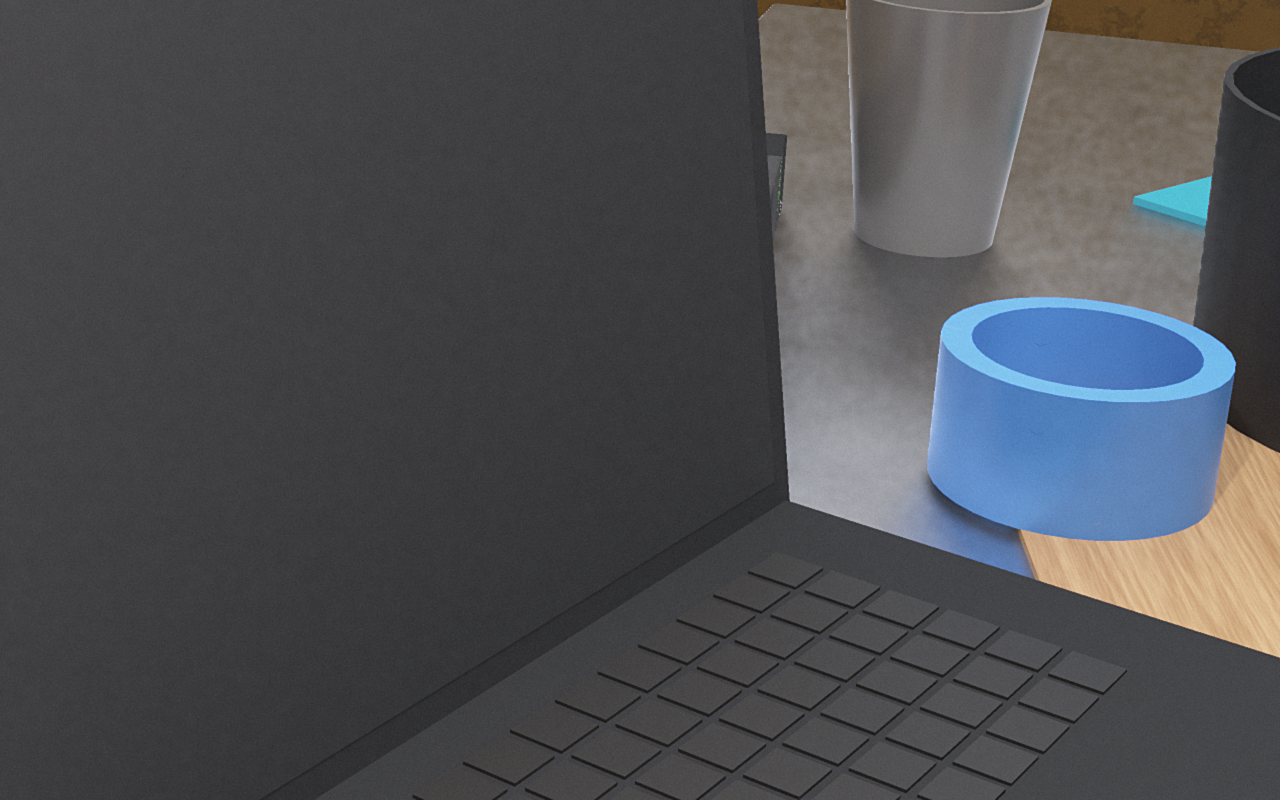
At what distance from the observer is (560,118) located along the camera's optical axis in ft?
1.86

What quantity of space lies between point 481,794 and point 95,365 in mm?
145

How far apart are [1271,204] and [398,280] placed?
36.3 cm

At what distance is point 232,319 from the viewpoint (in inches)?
18.76

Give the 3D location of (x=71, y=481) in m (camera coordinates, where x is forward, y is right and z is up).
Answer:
(0.444, -0.116, -0.017)

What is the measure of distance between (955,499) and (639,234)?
174 millimetres

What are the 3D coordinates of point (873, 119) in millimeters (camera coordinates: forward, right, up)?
(949, 102, 122)

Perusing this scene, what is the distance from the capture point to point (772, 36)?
1.35 meters

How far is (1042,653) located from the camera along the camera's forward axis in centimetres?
59.8

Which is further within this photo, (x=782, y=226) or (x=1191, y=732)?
(x=782, y=226)

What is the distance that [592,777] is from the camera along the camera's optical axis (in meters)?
0.53

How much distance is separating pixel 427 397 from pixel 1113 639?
210mm

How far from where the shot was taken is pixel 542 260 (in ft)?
1.86

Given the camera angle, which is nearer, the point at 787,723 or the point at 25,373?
the point at 25,373

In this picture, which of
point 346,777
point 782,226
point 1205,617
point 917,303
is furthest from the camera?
point 782,226

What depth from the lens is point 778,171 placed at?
0.96 m

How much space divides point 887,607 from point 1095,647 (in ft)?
0.19

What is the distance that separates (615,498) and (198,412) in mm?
163

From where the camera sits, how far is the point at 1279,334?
0.76 metres

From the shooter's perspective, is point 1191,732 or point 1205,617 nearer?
point 1191,732

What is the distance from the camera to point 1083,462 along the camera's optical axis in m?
0.69

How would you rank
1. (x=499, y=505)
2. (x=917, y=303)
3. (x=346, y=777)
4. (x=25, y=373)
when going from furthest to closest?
(x=917, y=303)
(x=499, y=505)
(x=346, y=777)
(x=25, y=373)

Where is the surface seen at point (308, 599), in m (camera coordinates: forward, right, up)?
(0.506, -0.077, -0.046)
